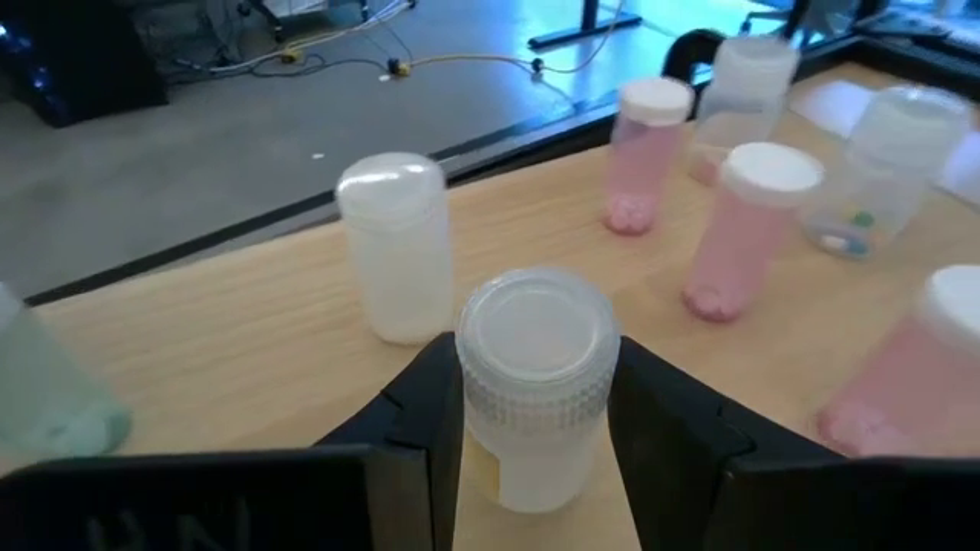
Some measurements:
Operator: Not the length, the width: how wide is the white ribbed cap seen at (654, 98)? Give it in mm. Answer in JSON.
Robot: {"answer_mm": 25}
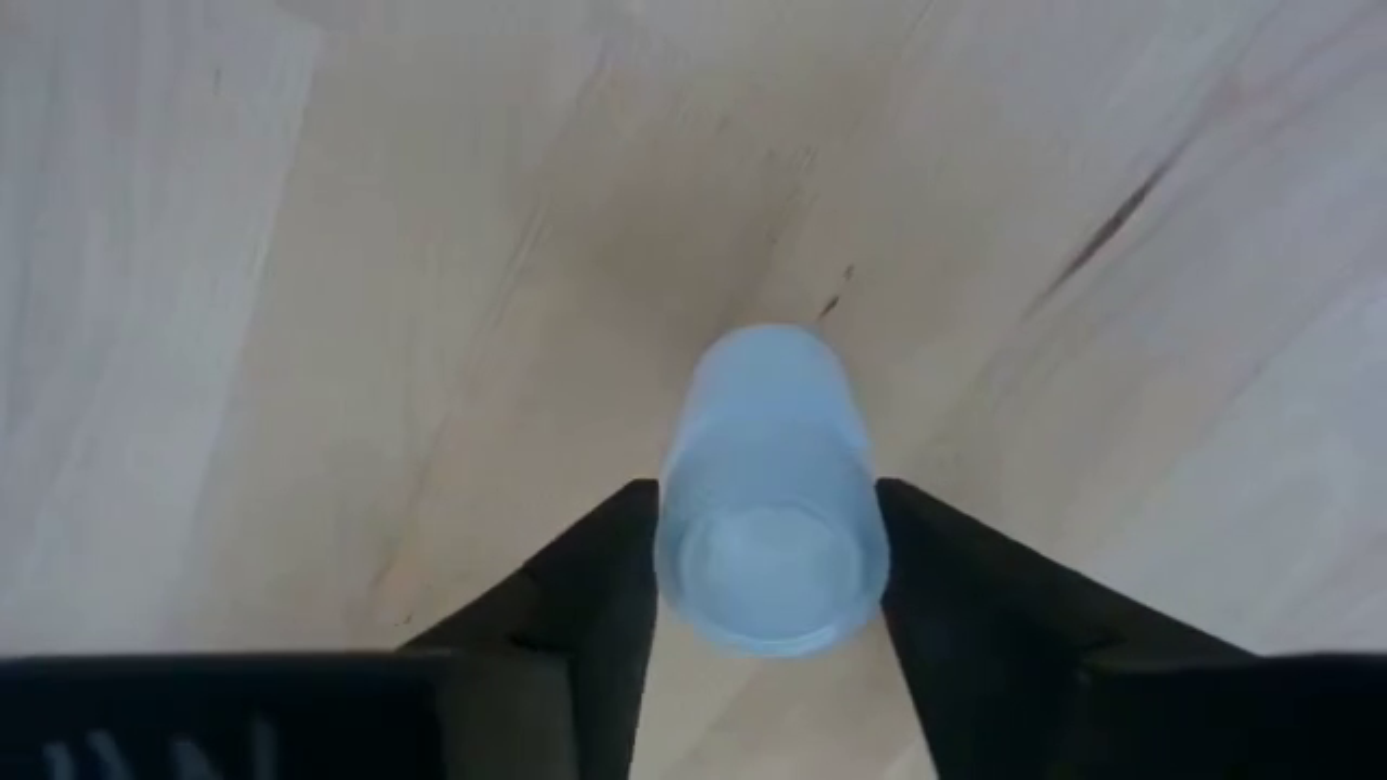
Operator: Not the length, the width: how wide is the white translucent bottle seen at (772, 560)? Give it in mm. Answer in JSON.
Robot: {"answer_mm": 28}
